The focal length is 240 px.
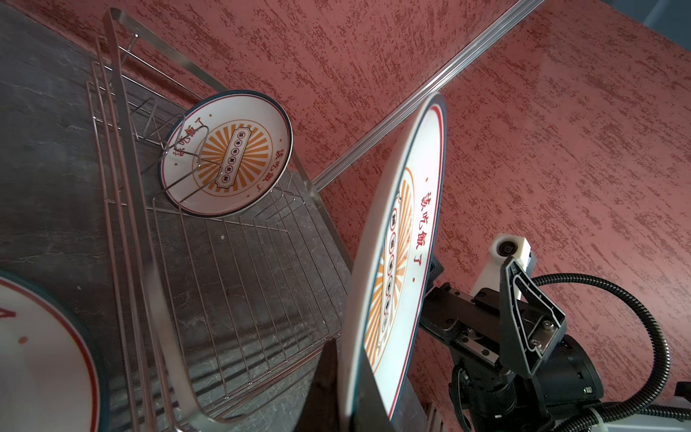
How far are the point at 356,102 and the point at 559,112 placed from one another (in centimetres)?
54.6

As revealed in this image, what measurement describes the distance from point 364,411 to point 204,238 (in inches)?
13.31

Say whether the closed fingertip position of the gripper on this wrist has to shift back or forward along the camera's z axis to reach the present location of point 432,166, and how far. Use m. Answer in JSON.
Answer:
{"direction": "forward", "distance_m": 0.084}

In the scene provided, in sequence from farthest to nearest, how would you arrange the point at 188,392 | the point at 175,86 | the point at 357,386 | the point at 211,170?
the point at 175,86 > the point at 211,170 > the point at 188,392 > the point at 357,386

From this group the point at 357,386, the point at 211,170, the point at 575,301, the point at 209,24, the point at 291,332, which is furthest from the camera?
the point at 575,301

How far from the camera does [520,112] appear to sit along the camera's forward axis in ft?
2.260

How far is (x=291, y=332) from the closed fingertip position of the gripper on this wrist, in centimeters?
31.2

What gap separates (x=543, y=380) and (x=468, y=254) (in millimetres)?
467

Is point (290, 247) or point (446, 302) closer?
point (446, 302)

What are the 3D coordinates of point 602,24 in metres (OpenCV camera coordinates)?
(0.687, -0.470, 0.641)

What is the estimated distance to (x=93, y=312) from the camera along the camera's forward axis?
20.0 centimetres

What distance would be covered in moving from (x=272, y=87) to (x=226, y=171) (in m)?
0.322

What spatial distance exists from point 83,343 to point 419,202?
248 millimetres

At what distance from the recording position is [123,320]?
0.698 ft

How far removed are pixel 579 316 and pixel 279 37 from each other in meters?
0.873

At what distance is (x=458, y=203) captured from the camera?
2.357 feet

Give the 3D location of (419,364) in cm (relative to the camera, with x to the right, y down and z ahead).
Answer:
(21.8, 39.6, 68.5)

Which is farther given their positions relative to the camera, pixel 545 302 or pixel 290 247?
pixel 290 247

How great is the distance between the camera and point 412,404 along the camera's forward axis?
22.26 inches

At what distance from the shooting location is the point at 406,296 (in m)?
0.195

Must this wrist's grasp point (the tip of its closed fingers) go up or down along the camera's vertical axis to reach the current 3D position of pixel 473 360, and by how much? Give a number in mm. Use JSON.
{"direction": "down", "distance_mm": 75}

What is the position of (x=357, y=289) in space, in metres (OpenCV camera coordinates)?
(0.004, 0.021, 0.072)

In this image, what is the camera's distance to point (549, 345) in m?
0.186

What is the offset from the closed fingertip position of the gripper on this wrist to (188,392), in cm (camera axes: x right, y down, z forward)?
(-8.0, 3.5, 3.2)

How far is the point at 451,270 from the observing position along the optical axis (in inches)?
27.32

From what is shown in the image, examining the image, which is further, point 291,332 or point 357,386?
point 291,332

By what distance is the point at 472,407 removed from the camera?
269 millimetres
